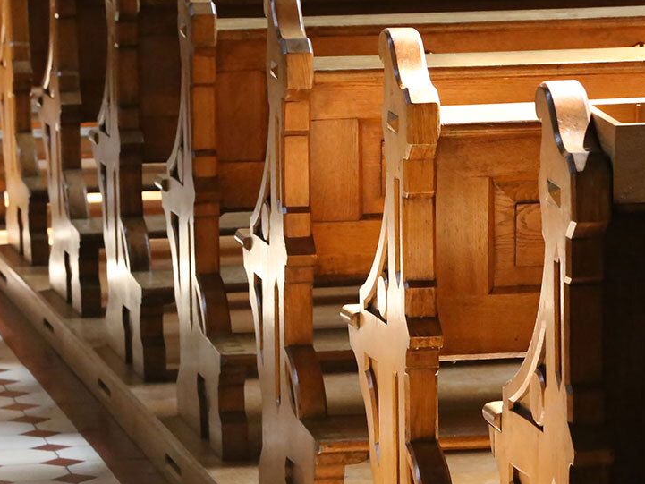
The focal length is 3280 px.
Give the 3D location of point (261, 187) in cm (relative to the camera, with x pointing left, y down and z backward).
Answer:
(14, -13, -781)

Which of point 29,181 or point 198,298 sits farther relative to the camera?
point 29,181

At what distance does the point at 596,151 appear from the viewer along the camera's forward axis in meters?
4.60

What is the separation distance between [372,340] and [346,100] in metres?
1.03

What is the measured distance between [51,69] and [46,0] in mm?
1324

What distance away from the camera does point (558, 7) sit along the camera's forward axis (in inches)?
389

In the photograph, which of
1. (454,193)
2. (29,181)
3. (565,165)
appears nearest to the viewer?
(565,165)

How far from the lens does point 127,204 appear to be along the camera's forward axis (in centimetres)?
1027

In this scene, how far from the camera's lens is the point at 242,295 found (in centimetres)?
1113

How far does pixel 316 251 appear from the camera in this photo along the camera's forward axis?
7.33 m

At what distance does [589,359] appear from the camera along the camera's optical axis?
4756mm

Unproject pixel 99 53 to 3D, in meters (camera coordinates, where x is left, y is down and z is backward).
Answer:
(0.78, -0.67, -11.61)

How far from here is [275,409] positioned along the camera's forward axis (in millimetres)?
7605

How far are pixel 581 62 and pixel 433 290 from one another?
129 centimetres

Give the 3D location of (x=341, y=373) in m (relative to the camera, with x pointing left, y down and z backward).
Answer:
(-0.05, 0.35, -8.72)

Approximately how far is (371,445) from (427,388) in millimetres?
538

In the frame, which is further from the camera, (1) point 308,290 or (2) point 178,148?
(2) point 178,148

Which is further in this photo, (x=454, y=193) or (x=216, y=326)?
(x=216, y=326)

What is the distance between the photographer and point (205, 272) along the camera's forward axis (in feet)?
29.0

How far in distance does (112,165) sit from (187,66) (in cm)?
186

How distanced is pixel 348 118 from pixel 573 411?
2.59m

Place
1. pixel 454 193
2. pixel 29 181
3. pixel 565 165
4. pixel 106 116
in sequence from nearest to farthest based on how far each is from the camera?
1. pixel 565 165
2. pixel 454 193
3. pixel 106 116
4. pixel 29 181

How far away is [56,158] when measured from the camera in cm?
1176
